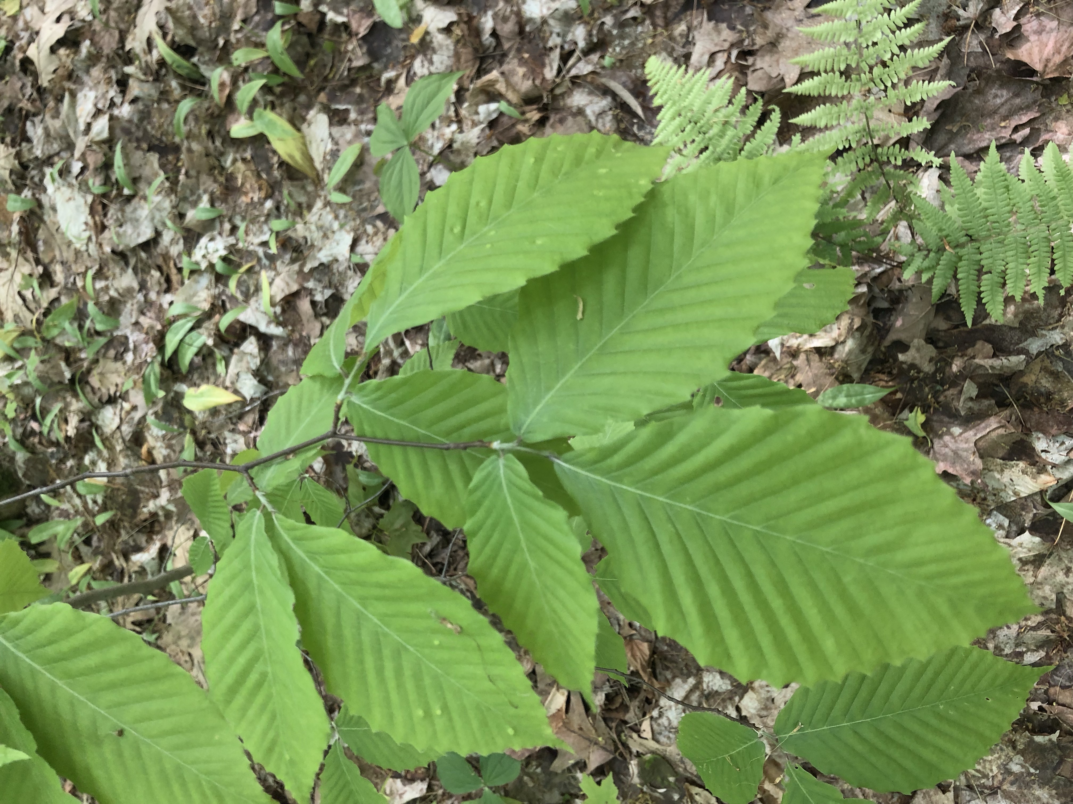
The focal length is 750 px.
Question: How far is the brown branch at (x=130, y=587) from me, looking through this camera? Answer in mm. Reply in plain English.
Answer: The estimated depth of the brown branch at (x=130, y=587) from the camera is 376 mm.

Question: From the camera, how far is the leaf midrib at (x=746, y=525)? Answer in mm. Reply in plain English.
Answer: Looking through the camera, the leaf midrib at (x=746, y=525) is about 176 mm away.

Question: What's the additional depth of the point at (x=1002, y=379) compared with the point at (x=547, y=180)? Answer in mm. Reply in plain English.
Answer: Compared with the point at (x=547, y=180), the point at (x=1002, y=379) is farther from the lens by 192 mm.

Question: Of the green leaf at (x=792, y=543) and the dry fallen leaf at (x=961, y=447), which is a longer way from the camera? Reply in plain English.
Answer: Comparing how far the green leaf at (x=792, y=543) and the dry fallen leaf at (x=961, y=447) are from the camera, the farther is the dry fallen leaf.

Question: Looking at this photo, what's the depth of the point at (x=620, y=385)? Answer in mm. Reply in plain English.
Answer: The distance between the lens and the point at (x=620, y=385) is 193 mm.

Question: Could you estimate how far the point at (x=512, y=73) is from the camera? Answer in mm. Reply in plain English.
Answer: Looking through the camera, the point at (x=512, y=73) is about 533 mm away.

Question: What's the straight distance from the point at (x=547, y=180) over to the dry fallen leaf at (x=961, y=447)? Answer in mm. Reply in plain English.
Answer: A string stretched from the point at (x=547, y=180) to the dry fallen leaf at (x=961, y=447) would measure 315 mm.

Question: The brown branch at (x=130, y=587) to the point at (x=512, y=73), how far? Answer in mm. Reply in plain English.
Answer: The straight-line distance between the brown branch at (x=130, y=587) and the point at (x=512, y=73) is 406 mm.

